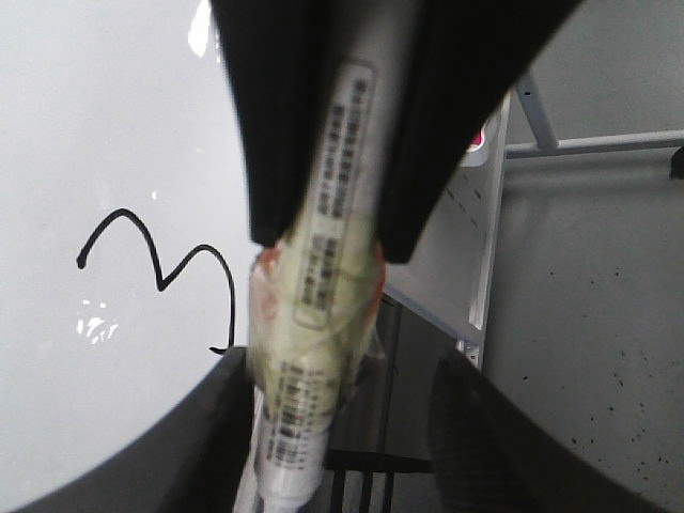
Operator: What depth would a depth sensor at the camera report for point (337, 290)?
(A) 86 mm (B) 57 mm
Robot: A
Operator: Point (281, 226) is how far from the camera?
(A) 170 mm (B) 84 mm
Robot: B
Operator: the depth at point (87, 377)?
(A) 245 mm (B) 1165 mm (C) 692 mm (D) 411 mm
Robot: A
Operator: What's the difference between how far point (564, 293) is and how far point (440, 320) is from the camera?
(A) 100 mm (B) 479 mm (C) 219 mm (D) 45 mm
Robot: B
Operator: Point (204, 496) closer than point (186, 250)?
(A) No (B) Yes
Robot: B
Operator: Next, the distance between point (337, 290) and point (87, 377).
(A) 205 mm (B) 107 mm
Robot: A
